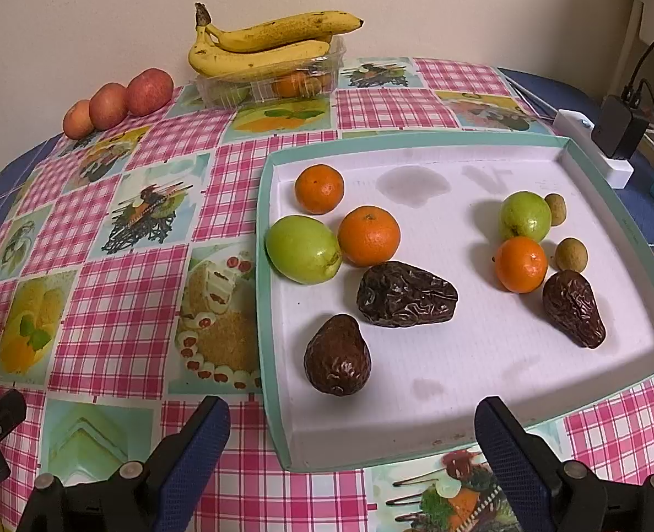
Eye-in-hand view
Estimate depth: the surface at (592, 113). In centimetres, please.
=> 38.2 cm
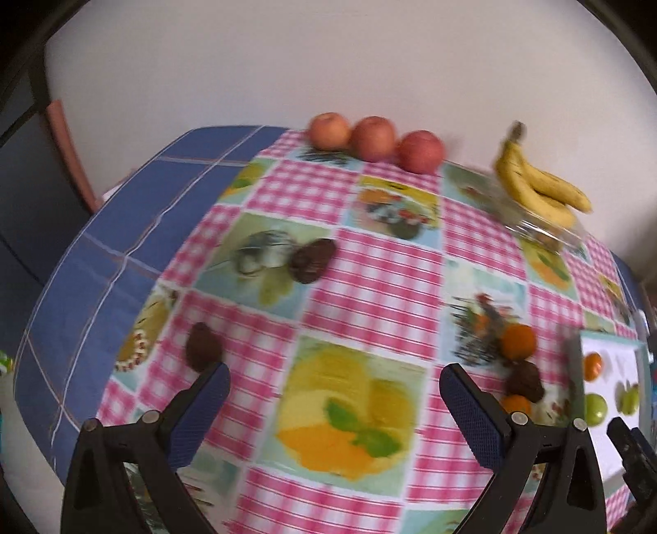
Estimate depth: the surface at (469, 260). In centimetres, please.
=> 26.4 cm
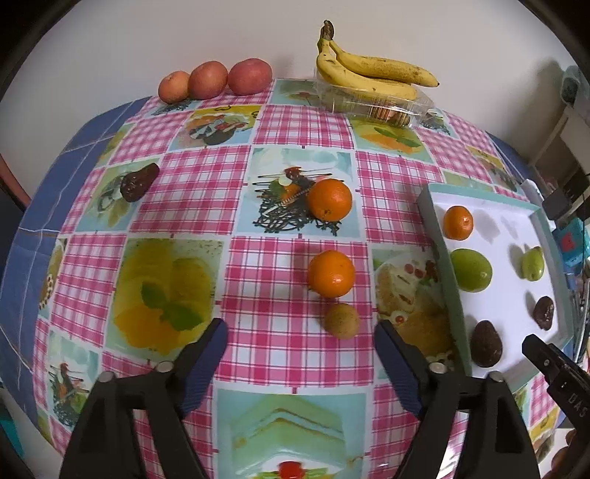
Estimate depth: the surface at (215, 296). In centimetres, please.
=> 17.7 cm
